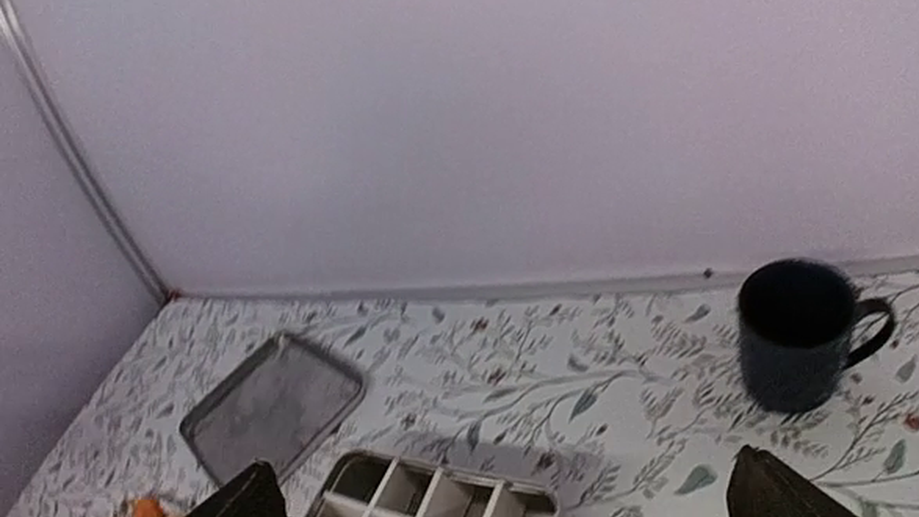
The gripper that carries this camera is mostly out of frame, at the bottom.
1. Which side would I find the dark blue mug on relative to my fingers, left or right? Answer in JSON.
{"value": "right"}
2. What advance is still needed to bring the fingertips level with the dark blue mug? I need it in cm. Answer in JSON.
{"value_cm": 23}
